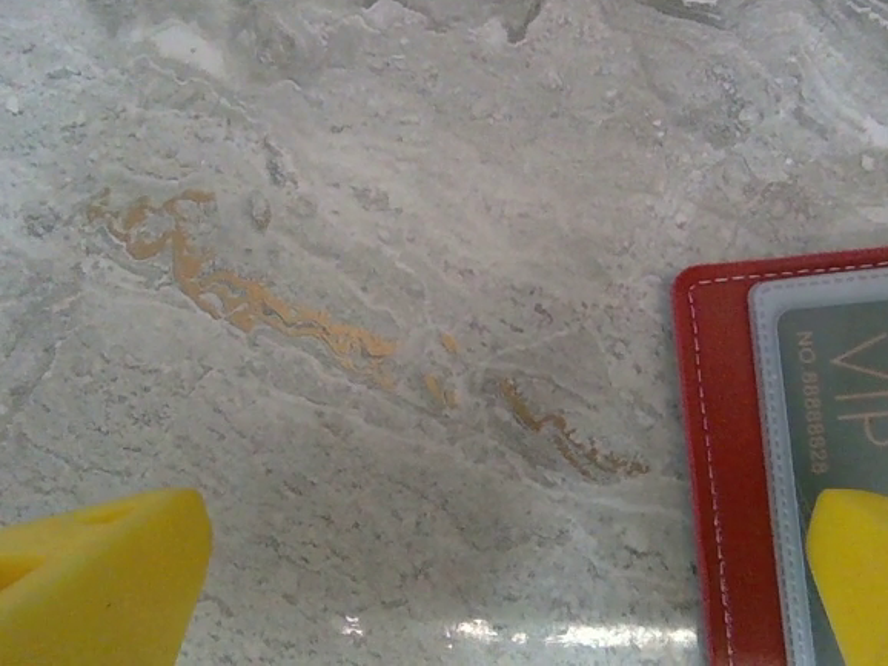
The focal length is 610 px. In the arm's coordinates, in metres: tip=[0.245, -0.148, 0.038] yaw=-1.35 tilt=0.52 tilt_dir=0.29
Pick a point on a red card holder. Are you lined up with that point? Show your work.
Red card holder: at (732, 512)
Going straight down, the gripper lands at: (512, 486)
Offset right in the image ≈ 0.040 m
Offset up in the image ≈ -0.004 m
Image right, in the arm's axes = (cos(yaw), sin(yaw)) = (cos(-1.35), sin(-1.35)) = (0.219, -0.976)
Image up, in the arm's axes = (-sin(yaw), cos(yaw)) = (0.976, 0.219)
Move = offset right × image right + offset up × image up = 0.040 × (0.219, -0.976) + (-0.004) × (0.976, 0.219) = (0.005, -0.040) m
Goal = tip + move = (0.245, -0.148) + (0.005, -0.040) = (0.250, -0.188) m
Distance to move = √(0.005² + (-0.040)²) = 0.040 m
Lined up (within 0.02 m)? 0.040 ≥ 0.02, so no
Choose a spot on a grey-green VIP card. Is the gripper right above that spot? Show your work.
Grey-green VIP card: at (868, 354)
Going straight down, the gripper lands at: (512, 486)
Offset right in the image ≈ 0.063 m
Offset up in the image ≈ 0.026 m
Image right, in the arm's axes = (cos(yaw), sin(yaw)) = (cos(-1.35), sin(-1.35)) = (0.219, -0.976)
Image up, in the arm's axes = (-sin(yaw), cos(yaw)) = (0.976, 0.219)
Move = offset right × image right + offset up × image up = 0.063 × (0.219, -0.976) + 0.026 × (0.976, 0.219) = (0.039, -0.056) m
Goal = tip + move = (0.245, -0.148) + (0.039, -0.056) = (0.284, -0.204) m
Distance to move = √(0.039² + (-0.056)²) = 0.068 m
Lined up (within 0.02 m)? 0.068 ≥ 0.02, so no
